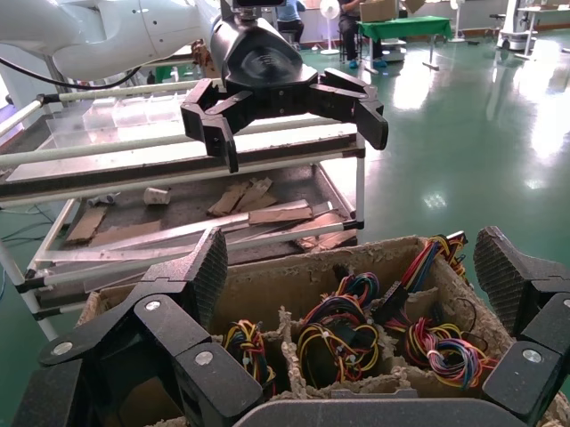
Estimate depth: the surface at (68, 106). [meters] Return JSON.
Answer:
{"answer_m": 1.53}
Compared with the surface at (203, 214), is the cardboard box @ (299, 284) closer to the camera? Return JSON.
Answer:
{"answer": true}
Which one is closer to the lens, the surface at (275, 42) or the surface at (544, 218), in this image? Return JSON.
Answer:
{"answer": "surface at (275, 42)"}
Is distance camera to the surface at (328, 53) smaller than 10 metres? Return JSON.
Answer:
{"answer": true}
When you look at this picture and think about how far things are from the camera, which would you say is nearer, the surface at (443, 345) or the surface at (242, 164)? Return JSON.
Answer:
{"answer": "surface at (443, 345)"}
